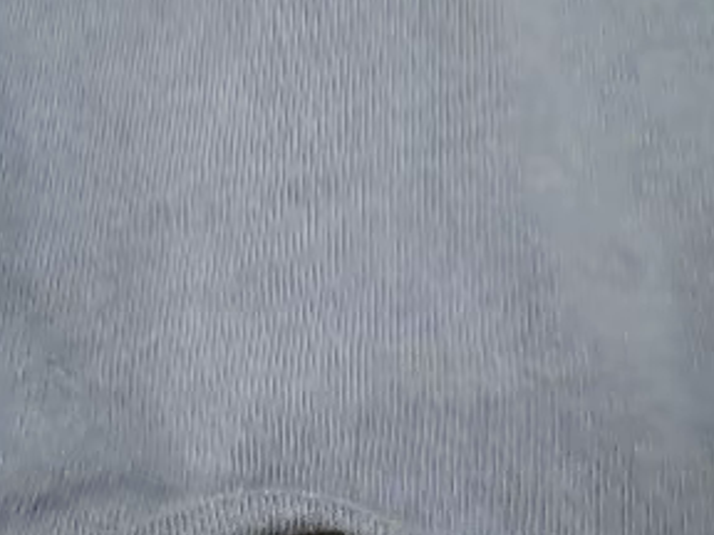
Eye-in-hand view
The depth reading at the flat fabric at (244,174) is 10.9 cm.
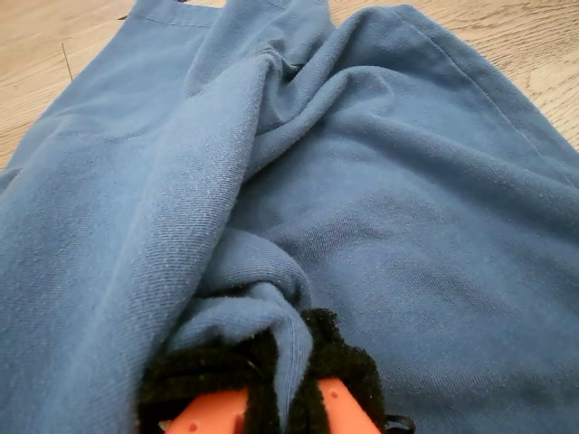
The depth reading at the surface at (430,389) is 10.2 cm.
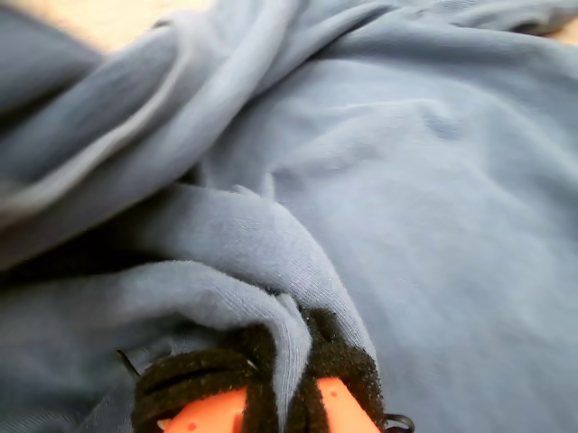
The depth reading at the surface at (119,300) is 10.5 cm.
